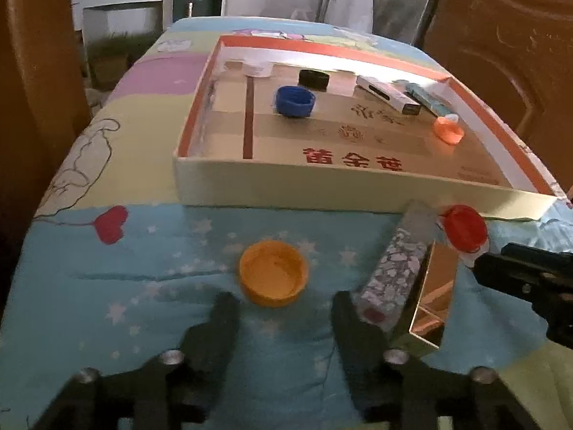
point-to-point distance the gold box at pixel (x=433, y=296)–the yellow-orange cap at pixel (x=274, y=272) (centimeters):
7.6
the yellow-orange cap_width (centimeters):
3.1
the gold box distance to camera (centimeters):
12.5
